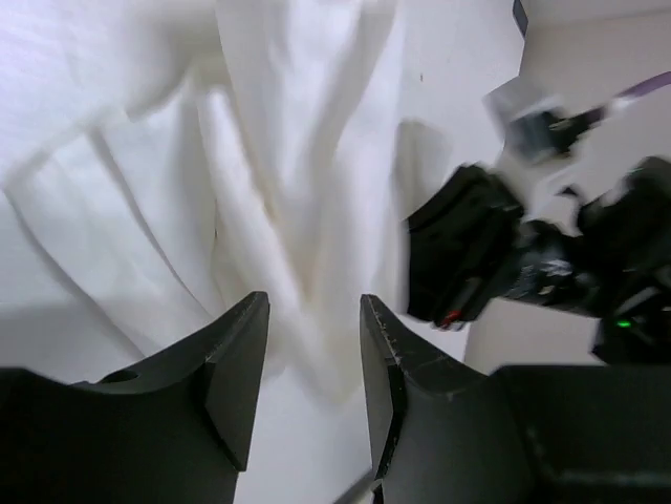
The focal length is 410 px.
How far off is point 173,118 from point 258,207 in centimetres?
7.3

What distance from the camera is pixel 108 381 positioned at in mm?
71

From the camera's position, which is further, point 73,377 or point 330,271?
point 330,271

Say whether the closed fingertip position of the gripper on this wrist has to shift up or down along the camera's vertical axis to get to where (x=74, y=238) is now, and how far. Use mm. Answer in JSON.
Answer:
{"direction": "up", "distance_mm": 25}

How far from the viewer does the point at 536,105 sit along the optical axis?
0.226 metres

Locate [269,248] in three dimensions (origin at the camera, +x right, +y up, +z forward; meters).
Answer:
(-0.038, 0.005, 0.271)

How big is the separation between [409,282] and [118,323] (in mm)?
189

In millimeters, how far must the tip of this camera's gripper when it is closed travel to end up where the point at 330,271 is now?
149

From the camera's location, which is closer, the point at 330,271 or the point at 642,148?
the point at 330,271

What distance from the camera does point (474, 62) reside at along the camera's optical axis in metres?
0.529

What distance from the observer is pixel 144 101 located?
0.652ft

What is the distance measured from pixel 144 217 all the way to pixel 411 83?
30.8 cm

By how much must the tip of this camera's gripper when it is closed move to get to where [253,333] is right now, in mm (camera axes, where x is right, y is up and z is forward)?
(-17, -6, -26)

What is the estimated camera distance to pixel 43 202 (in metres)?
0.173

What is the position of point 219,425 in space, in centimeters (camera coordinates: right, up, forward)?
(-2.3, -3.6, 8.7)

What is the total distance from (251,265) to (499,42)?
539mm

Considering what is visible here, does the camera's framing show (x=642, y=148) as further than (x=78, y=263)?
Yes

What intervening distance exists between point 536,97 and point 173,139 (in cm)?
20.2

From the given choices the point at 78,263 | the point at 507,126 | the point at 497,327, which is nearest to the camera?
the point at 78,263

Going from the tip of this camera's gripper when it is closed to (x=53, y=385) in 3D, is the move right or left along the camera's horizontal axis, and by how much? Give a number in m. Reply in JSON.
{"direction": "left", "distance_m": 0.022}

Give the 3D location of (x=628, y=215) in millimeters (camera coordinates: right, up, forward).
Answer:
(191, 25, 258)

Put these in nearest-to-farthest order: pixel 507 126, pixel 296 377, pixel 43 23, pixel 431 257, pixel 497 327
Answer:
1. pixel 43 23
2. pixel 507 126
3. pixel 431 257
4. pixel 296 377
5. pixel 497 327

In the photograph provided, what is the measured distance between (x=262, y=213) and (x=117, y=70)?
111 millimetres

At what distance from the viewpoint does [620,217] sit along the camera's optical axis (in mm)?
263

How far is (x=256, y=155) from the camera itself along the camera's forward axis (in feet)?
0.835

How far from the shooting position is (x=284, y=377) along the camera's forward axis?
0.343 m

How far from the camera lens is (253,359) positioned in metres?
0.122
